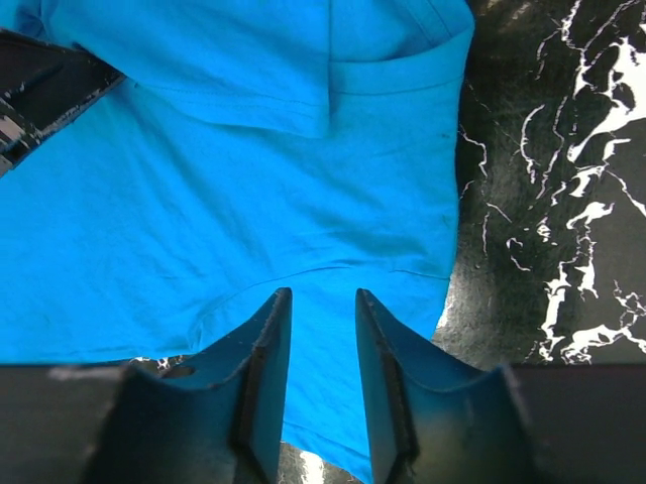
The depth of the shirt at pixel x=202, y=201 is 27 centimetres.
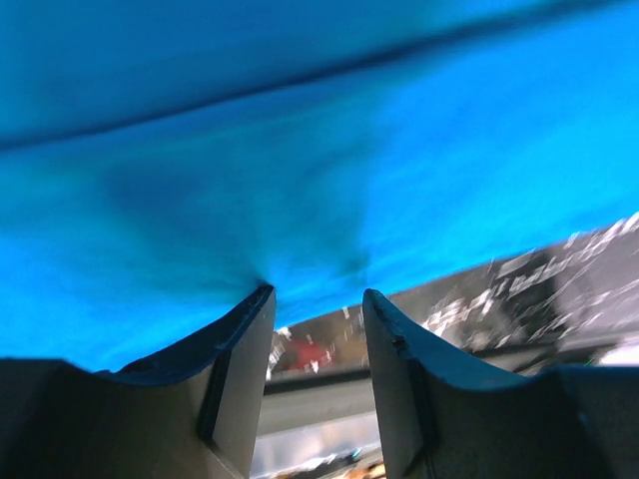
The depth of the cloth at pixel x=301, y=150 is 10 centimetres.
